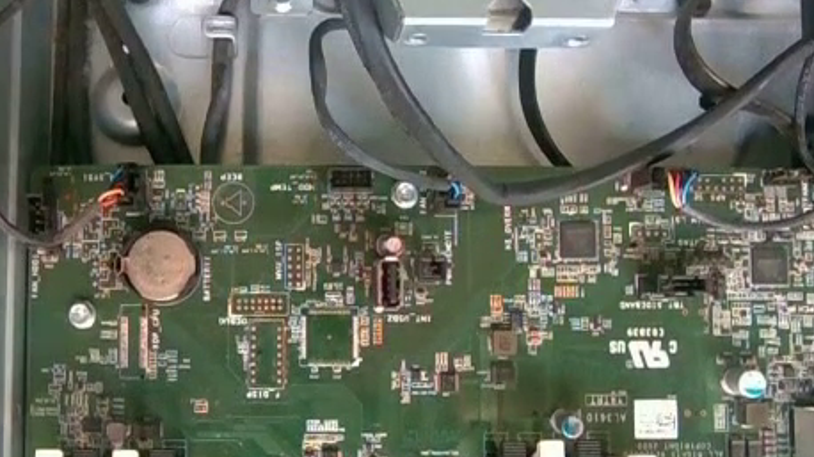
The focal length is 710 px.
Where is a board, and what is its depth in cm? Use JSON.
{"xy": [358, 345], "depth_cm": 20.7}
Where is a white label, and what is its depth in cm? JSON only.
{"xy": [658, 416], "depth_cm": 20.7}
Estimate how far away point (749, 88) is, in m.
0.193
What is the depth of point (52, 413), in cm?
20.4
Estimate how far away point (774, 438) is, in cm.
20.6
